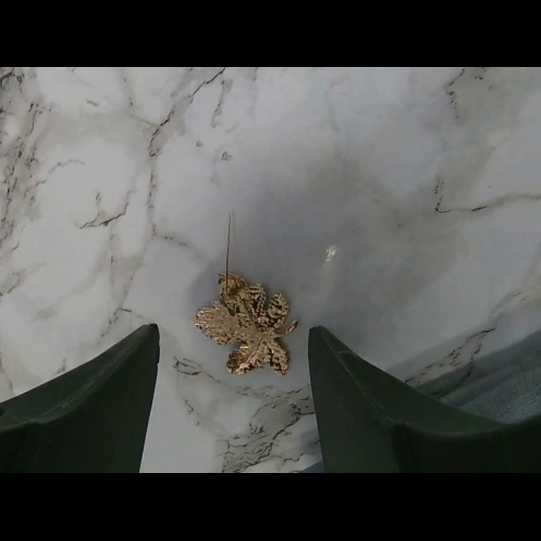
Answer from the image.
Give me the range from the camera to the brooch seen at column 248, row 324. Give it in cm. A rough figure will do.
16cm
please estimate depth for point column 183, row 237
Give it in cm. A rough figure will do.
16cm
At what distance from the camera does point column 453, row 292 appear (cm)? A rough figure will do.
13cm
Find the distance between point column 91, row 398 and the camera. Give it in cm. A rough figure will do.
8cm
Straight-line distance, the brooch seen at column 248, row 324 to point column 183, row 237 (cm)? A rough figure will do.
4cm
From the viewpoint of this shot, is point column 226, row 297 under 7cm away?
no
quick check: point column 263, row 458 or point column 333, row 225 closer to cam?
point column 333, row 225
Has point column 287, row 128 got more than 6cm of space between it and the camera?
yes
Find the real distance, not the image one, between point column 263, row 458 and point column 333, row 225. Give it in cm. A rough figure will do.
11cm
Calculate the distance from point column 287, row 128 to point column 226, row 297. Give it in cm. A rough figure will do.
6cm
